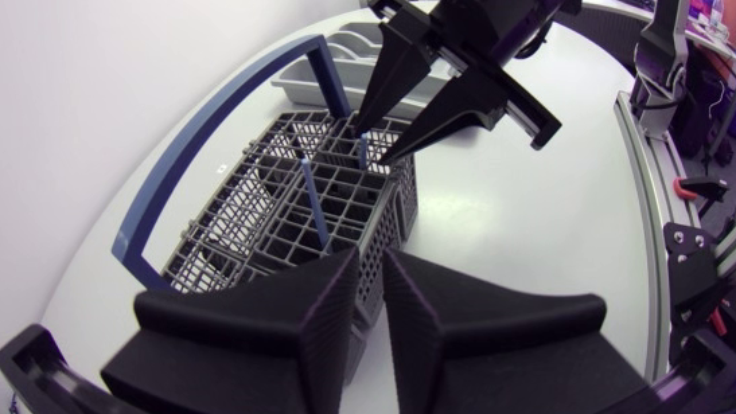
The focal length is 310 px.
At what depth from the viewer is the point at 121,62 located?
41.9 centimetres

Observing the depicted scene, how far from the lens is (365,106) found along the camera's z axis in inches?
7.88

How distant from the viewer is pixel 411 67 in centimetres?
18.1

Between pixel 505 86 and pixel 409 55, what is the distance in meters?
0.06

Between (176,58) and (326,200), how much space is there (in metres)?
0.62

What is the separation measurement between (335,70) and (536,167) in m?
0.28

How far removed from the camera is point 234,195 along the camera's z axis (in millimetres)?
238

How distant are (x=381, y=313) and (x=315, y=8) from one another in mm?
1089

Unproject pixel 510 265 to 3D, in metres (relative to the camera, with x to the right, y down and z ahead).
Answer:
(0.144, 0.062, 0.283)

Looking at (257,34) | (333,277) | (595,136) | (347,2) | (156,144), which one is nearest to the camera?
(333,277)

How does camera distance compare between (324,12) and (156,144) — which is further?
(324,12)

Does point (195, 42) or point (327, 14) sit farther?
point (327, 14)

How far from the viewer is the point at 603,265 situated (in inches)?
9.99

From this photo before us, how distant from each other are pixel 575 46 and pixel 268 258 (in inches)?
30.25

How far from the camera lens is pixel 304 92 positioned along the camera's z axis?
18.87 inches

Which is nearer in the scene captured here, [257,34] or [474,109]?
[474,109]

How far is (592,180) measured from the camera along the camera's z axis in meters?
0.32

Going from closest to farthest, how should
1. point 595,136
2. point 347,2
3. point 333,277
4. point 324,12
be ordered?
point 333,277 < point 595,136 < point 324,12 < point 347,2

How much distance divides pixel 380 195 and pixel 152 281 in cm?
15.4

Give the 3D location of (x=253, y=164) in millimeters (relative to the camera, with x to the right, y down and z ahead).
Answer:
(-102, -36, 257)

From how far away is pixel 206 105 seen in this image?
14.5cm

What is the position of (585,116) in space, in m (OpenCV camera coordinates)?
(0.354, -0.136, 0.386)

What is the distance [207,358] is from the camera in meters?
0.04
